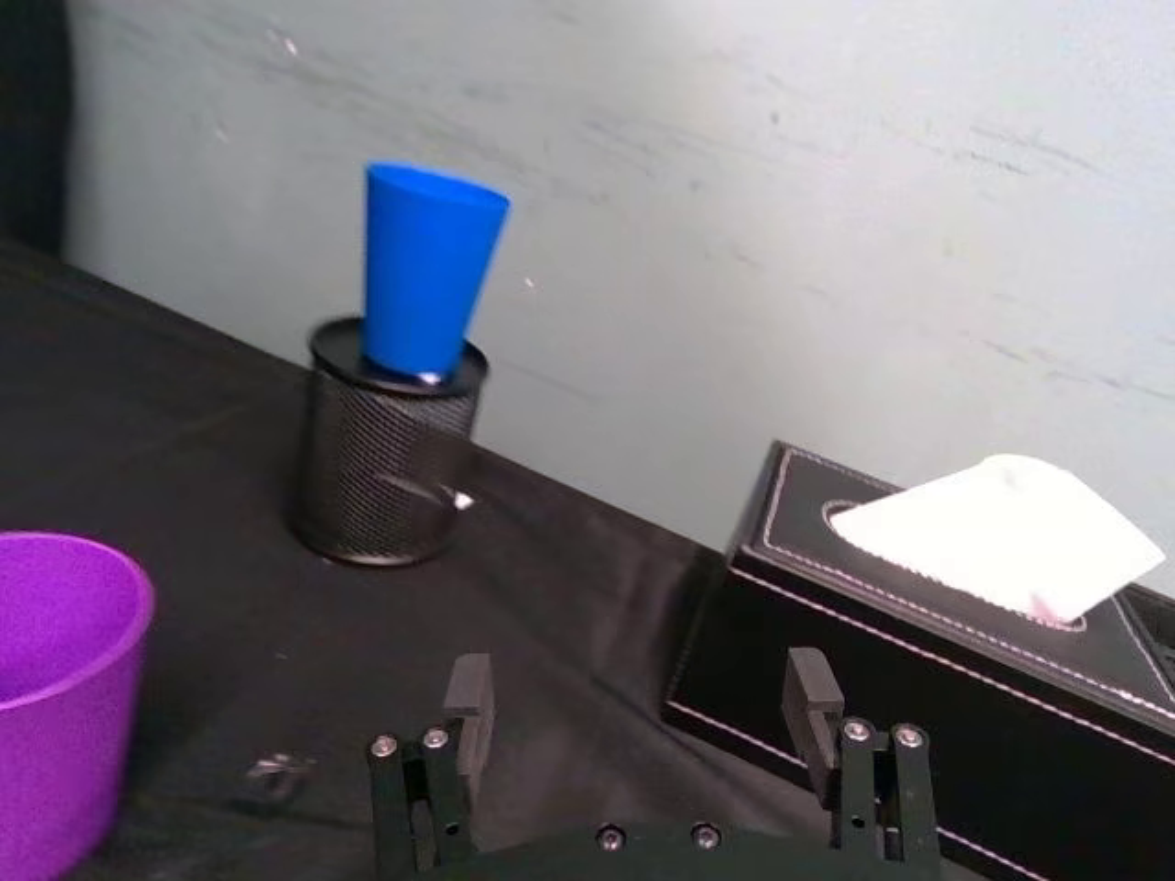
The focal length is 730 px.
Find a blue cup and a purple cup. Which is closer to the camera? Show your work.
Blue cup: pixel (434, 224), depth ≈ 28.9 cm
Purple cup: pixel (76, 597), depth ≈ 20.1 cm
Depths: 20.1 < 28.9
Closer: purple cup
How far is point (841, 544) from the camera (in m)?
0.302
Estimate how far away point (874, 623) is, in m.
0.267
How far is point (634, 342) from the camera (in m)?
0.706
